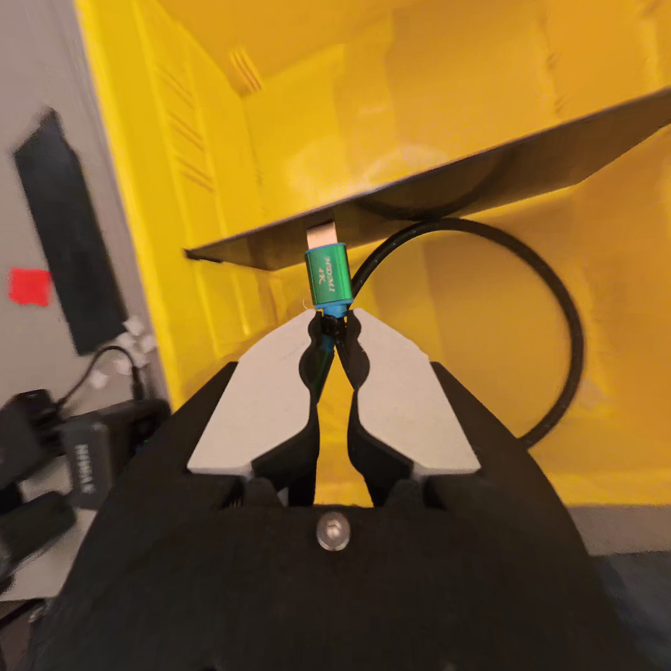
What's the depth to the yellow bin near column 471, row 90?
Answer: approximately 6.5 inches
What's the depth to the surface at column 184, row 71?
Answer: approximately 5.9 inches
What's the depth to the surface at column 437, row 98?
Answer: approximately 6.7 inches
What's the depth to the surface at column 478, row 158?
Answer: approximately 3.7 inches
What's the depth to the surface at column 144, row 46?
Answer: approximately 5.1 inches
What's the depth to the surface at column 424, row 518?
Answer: approximately 2.0 inches
